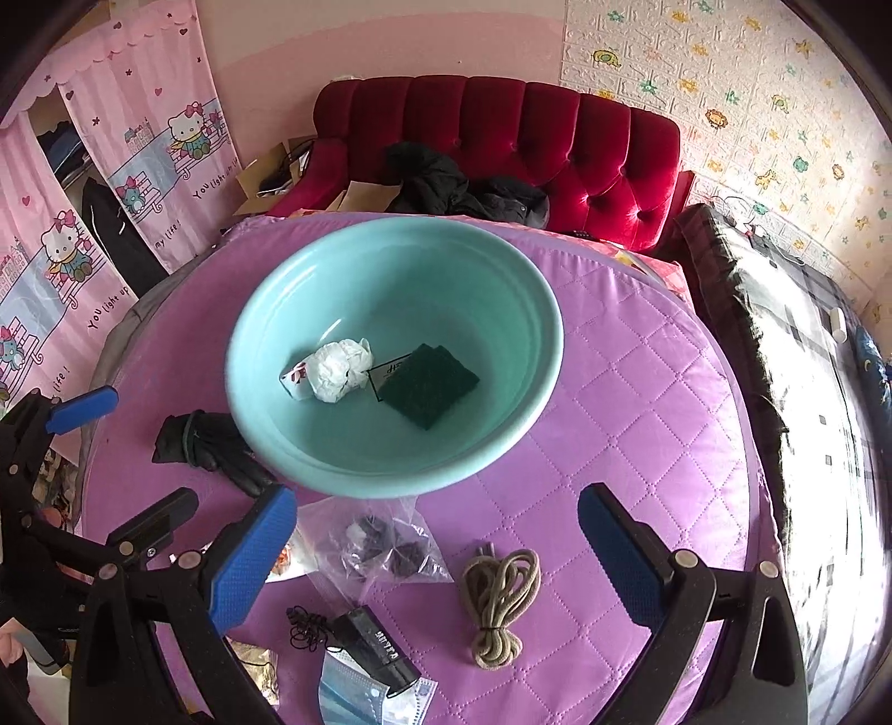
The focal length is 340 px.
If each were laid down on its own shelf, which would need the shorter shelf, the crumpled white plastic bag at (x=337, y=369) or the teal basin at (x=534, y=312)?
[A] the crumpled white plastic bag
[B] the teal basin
A
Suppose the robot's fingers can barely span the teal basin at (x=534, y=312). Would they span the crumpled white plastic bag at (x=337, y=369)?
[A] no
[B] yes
B
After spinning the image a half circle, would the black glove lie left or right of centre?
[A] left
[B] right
B
